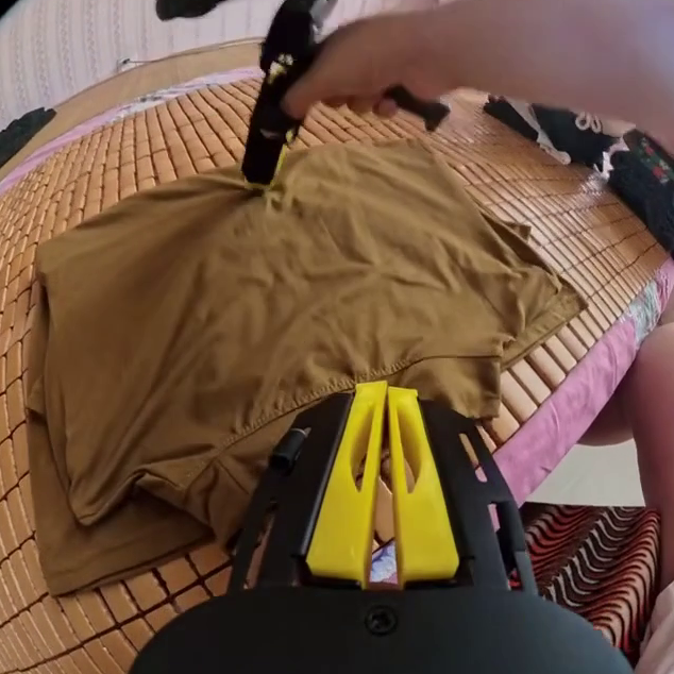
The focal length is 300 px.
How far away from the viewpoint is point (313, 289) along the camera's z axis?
0.21 meters

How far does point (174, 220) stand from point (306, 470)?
25.6 centimetres

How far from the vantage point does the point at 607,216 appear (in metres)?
0.41

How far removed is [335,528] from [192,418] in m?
0.13

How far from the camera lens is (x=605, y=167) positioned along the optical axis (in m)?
0.49

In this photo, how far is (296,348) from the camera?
0.19m

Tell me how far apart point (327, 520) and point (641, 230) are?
82.9cm

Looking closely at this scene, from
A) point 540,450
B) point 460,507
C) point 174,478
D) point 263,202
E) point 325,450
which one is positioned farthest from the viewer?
point 263,202

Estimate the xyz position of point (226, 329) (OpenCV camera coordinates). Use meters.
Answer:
(-0.073, -0.007, 0.196)

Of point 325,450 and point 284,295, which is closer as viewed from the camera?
point 325,450

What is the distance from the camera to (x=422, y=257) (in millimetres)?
238

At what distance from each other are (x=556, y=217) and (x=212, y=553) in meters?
0.53

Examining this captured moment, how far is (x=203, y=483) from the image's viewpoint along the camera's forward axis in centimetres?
14.3

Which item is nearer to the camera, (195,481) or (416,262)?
(195,481)

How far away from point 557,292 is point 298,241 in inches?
9.70

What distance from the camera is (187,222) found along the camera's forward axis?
0.24 m

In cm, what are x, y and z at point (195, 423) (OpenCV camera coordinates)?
(-8.5, 4.8, 16.4)

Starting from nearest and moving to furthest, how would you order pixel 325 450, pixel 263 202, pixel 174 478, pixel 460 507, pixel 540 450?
pixel 460 507
pixel 325 450
pixel 174 478
pixel 540 450
pixel 263 202

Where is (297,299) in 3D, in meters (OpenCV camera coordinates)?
(-0.028, -0.026, 0.208)

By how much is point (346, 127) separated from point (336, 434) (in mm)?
485

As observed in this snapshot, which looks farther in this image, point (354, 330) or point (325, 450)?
point (354, 330)

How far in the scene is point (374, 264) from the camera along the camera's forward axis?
0.751ft

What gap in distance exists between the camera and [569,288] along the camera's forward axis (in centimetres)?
25.0
